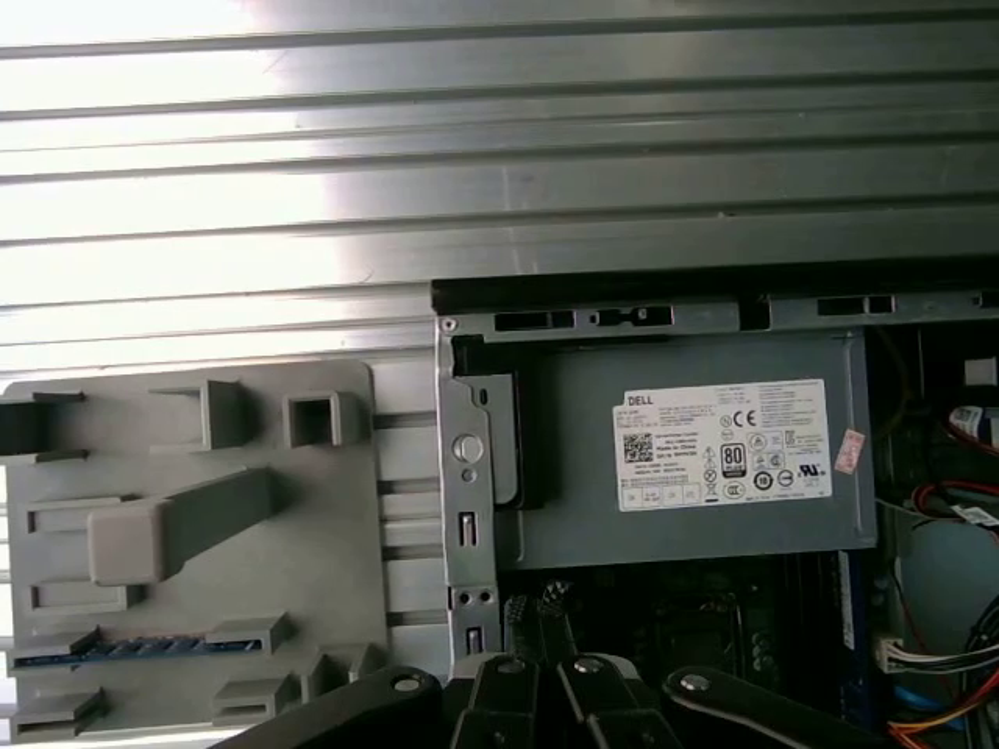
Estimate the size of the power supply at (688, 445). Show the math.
True size ≈ 11.9 cm
Edges: (520, 455), (849, 436)
Apparent size = √((849 − 520)² + (455 − 436)²) = 330 px
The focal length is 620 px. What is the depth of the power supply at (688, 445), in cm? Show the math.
Depth = focal length × true size ÷ apparent size = 620 × 11.9 ÷ 330 = 22.4 cm
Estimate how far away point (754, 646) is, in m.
0.358
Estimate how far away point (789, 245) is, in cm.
37.9
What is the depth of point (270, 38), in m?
0.379
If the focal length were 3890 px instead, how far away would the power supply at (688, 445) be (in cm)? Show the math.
Depth = focal length × true size ÷ apparent size = 3890 × 11.9 ÷ 330 = 140.3 cm
